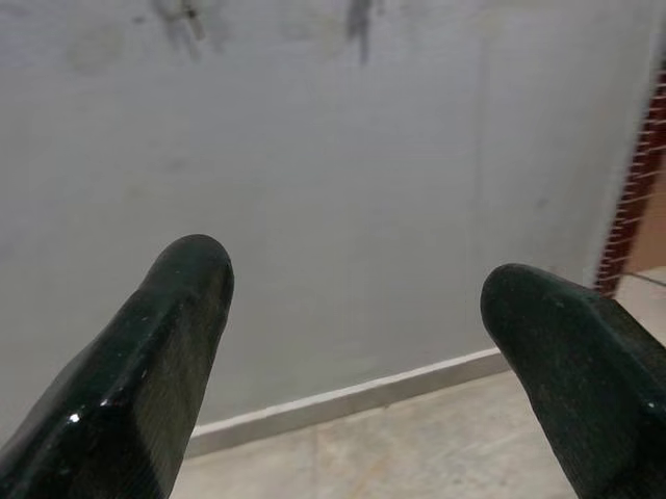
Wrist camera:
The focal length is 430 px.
The additional distance from the camera to pixel column 307, row 327, beyond pixel column 543, row 290, is 751mm.
Depth comparison of pixel column 421, row 419 and pixel column 321, row 279: the farther is pixel column 421, row 419.
Measured in 3D, the distance from pixel column 421, row 419 to pixel column 321, row 279 is 456mm.
As the crow flies, pixel column 465, row 393 to pixel column 424, row 449 is 180mm.
